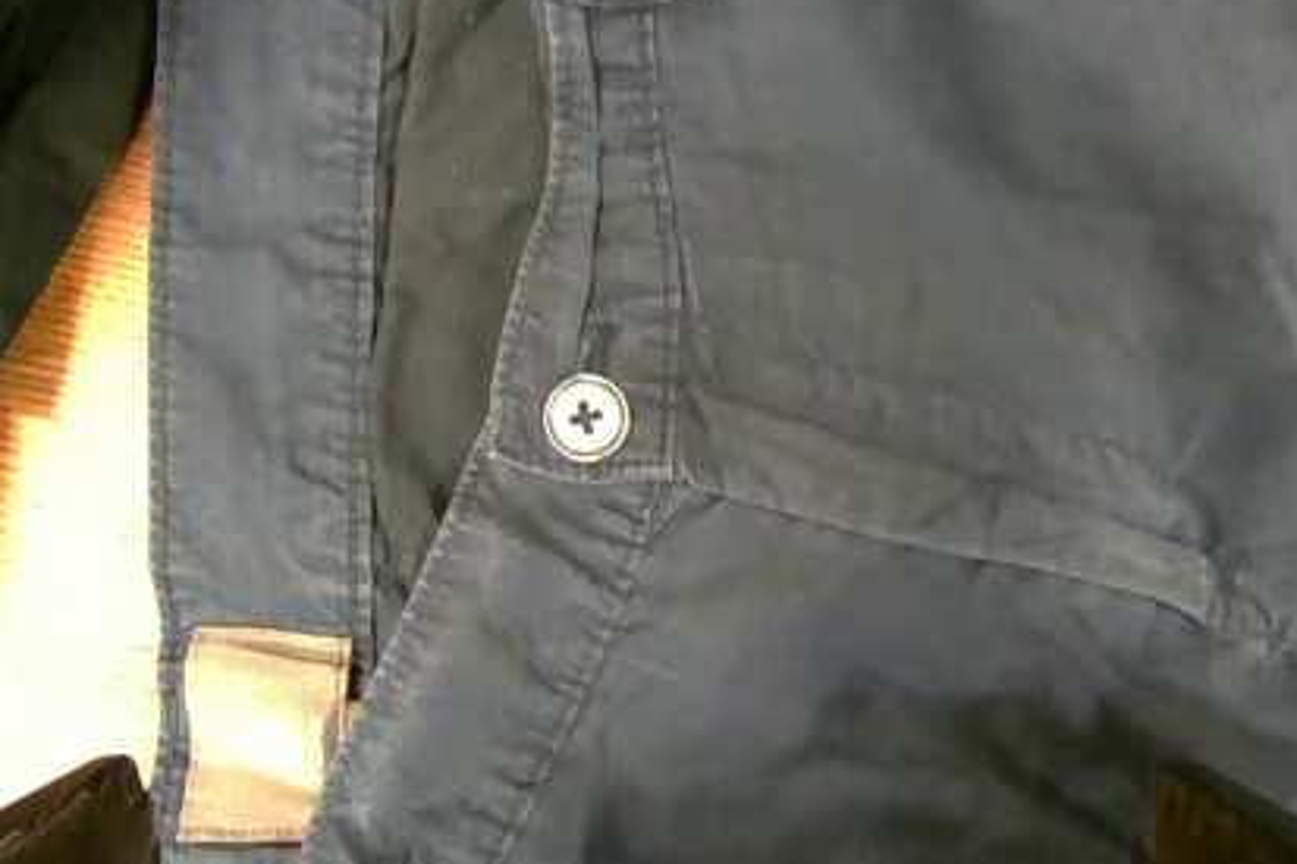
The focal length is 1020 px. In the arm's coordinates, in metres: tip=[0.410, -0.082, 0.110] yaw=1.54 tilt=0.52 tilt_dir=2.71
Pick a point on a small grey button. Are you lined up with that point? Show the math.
Small grey button: at (585, 416)
Going straight down, the gripper lands at: (531, 635)
Gap right in the image ≈ 0.010 m
Gap up in the image ≈ 0.041 m
Image right, in the arm's axes = (cos(yaw), sin(yaw)) = (cos(1.54), sin(1.54)) = (0.031, 1.000)
Image up, in the arm's axes = (-sin(yaw), cos(yaw)) = (-1.000, 0.031)
Move = gap right · image right + gap up · image up = 0.010 · (0.031, 1.000) + 0.041 · (-1.000, 0.031) = (-0.041, 0.011) m
Target = tip + move = (0.410, -0.082) + (-0.041, 0.011) = (0.369, -0.071) m
Length of the move = √((-0.041)² + 0.011²) = 0.042 m
Lined up (within 0.02 m)? 0.042 ≥ 0.02, so no
